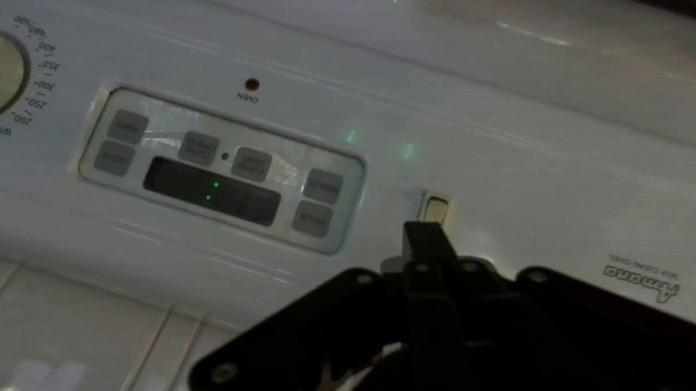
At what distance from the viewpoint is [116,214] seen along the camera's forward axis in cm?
21.3

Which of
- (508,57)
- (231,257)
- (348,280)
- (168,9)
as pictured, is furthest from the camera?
(508,57)

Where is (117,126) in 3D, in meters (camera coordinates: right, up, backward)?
(-0.123, 0.037, -0.223)

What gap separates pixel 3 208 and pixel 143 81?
95 mm

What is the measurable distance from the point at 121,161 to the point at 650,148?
286mm

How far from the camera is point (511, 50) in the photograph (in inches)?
12.09

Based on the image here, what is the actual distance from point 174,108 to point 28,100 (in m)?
0.076

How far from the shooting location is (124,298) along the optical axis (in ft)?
0.906

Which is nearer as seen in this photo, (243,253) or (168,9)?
(243,253)

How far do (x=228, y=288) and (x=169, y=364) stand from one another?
10.9 centimetres

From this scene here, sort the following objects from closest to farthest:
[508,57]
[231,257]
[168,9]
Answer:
[231,257] → [168,9] → [508,57]

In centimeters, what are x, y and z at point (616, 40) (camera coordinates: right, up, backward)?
(19.5, 11.3, -30.1)

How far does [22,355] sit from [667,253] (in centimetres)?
38.5

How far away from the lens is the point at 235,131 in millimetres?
224

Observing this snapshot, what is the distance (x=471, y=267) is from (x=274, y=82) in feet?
0.500

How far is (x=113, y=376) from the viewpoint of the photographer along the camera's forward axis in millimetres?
269

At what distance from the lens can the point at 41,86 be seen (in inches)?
8.78

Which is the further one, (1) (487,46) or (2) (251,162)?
(1) (487,46)

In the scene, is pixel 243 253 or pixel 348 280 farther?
pixel 243 253

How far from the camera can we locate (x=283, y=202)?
0.712 ft

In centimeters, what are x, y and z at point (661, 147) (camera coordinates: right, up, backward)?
(17.3, 2.6, -22.9)

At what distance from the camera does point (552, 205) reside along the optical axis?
21.8 centimetres

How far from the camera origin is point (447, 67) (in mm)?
304
